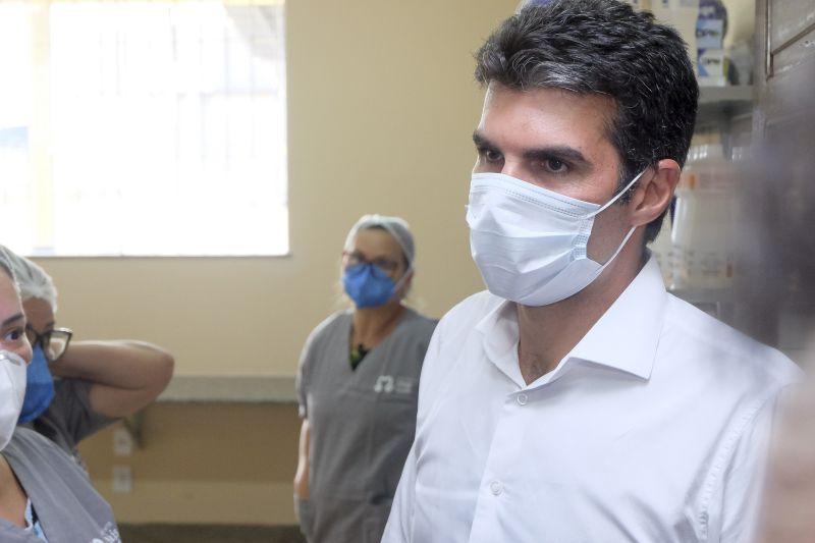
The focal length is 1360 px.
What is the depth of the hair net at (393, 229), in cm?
342.0
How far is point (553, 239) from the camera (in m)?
1.120
